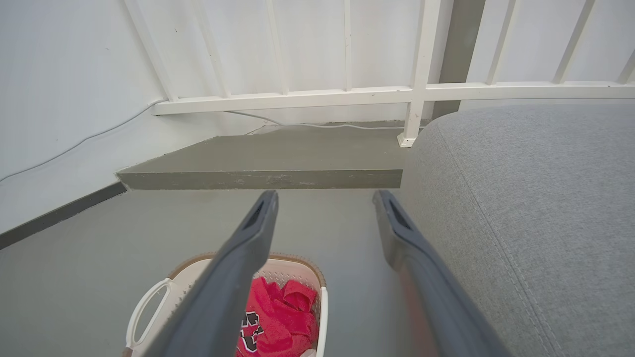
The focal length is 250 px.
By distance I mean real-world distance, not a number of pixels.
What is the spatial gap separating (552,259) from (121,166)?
42.15 inches

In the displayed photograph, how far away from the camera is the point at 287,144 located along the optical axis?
86.8 centimetres

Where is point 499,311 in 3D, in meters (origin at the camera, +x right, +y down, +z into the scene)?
(0.149, 0.109, 0.191)

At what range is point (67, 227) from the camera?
73.8 cm

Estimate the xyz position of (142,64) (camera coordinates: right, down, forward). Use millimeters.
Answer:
(-534, -349, 727)

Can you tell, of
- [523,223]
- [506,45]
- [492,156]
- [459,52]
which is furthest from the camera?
[459,52]

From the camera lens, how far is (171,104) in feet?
2.57

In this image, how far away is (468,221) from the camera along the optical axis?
256 mm

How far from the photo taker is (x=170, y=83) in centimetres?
76.2

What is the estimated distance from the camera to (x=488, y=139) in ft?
1.04

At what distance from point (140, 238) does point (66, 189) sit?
338 millimetres

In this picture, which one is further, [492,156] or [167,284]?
[167,284]

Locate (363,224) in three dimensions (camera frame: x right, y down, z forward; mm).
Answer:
(125, 124, 638)

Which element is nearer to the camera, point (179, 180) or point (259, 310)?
point (259, 310)

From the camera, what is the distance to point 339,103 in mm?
730

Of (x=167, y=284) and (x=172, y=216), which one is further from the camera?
(x=172, y=216)

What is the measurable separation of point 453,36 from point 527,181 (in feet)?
2.48

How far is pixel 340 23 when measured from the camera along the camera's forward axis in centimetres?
80.9

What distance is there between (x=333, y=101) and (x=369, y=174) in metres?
0.24

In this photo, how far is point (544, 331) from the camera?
0.16 metres

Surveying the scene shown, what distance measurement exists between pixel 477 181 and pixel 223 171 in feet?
2.26

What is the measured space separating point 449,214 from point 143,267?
0.70 metres

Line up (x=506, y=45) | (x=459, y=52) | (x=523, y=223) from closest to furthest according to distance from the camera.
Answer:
(x=523, y=223) < (x=506, y=45) < (x=459, y=52)
